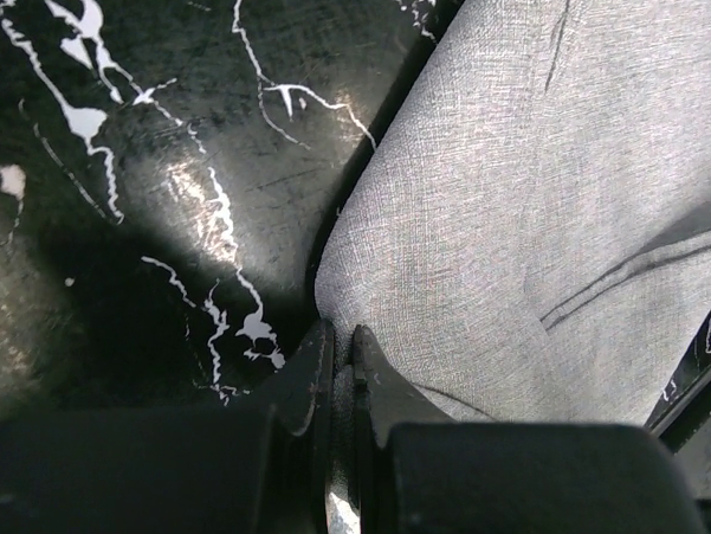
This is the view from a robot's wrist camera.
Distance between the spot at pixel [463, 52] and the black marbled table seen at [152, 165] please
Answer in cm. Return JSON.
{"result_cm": 10.0}
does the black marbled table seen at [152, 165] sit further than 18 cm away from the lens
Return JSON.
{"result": false}
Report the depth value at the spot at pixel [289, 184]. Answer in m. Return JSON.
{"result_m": 0.138}
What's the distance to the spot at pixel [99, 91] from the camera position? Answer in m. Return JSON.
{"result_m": 0.109}
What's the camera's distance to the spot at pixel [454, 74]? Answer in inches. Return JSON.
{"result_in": 5.8}
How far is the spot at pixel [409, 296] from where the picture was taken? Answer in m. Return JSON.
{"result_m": 0.154}
